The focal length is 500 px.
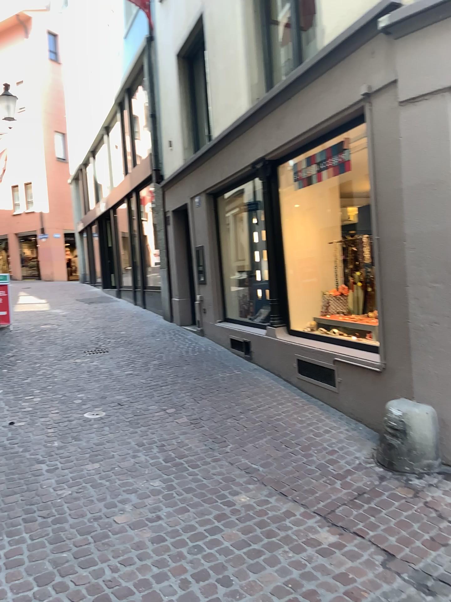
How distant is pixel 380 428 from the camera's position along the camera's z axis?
3.97m

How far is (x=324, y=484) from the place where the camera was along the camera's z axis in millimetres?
3453

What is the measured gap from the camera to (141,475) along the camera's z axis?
364 centimetres

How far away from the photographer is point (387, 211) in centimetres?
383

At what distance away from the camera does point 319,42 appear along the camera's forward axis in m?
4.52

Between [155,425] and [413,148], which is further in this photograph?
[155,425]

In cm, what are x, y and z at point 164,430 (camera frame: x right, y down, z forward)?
(-56, 119, 453)

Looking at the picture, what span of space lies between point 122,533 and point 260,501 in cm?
91

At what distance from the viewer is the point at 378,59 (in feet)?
12.4

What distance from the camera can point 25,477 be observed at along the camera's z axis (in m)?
3.62

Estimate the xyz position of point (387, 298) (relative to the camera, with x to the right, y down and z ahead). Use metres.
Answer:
(1.28, 0.00, 3.96)

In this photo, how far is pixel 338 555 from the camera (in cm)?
269

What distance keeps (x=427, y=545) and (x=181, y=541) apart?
137 centimetres

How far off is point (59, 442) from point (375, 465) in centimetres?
259

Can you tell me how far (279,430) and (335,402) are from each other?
29.7 inches

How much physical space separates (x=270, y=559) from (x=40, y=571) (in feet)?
3.91

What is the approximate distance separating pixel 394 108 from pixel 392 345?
179cm

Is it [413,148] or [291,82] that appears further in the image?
[291,82]

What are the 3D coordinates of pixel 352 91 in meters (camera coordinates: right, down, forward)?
(1.03, -1.70, 4.10)

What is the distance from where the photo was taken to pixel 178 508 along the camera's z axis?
318cm
